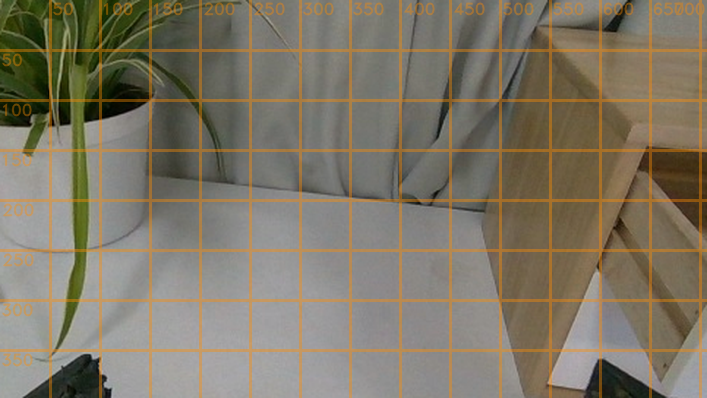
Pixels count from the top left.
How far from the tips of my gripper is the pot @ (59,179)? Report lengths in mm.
435
